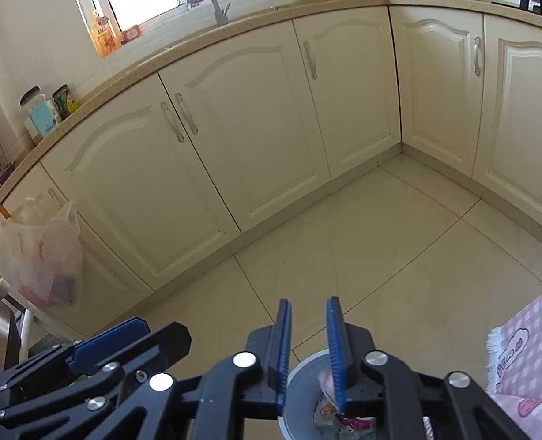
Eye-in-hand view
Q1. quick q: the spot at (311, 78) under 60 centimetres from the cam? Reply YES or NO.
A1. NO

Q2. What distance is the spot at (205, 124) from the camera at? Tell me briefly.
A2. The camera depth at the spot at (205, 124) is 75.5 centimetres.

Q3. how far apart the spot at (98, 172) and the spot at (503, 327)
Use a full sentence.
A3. A string stretched from the spot at (98, 172) to the spot at (503, 327) would measure 98.9 centimetres.

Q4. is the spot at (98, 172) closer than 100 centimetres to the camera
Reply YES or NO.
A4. YES

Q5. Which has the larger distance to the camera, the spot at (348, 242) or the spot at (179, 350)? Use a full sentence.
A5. In terms of distance to the camera, between the spot at (348, 242) and the spot at (179, 350) the larger belongs to the spot at (348, 242).

